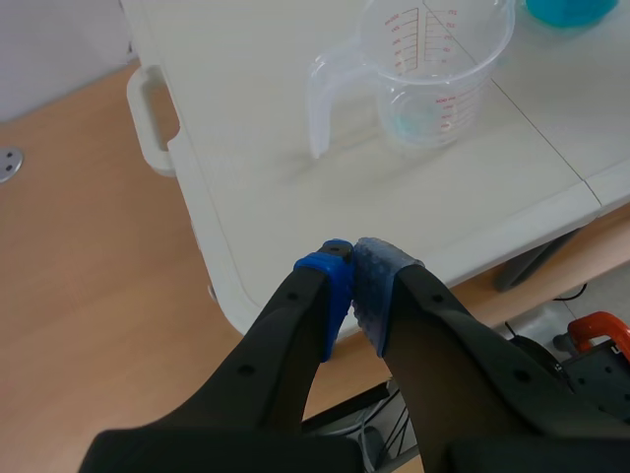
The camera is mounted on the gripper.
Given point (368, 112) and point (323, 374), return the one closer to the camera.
Point (368, 112)
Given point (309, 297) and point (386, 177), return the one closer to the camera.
Point (309, 297)
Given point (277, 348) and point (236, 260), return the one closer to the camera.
Point (277, 348)
